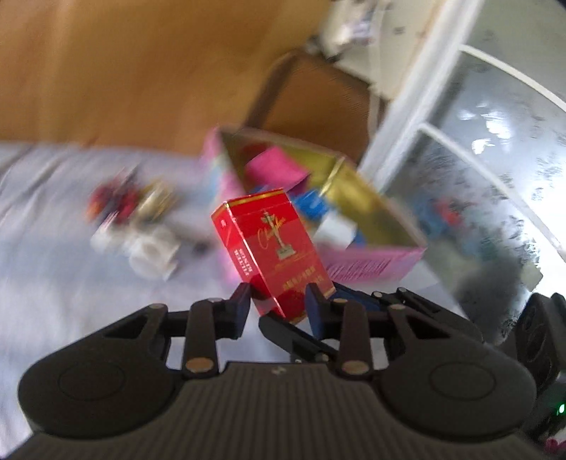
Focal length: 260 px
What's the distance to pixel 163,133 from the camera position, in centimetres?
~42.3 cm
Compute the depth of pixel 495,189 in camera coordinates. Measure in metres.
~0.449 m
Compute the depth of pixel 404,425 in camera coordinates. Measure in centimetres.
~3.9 cm
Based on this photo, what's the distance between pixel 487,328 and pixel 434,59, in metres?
~0.704 m
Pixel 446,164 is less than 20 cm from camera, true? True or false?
false
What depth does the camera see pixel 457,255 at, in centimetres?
~54.4 cm
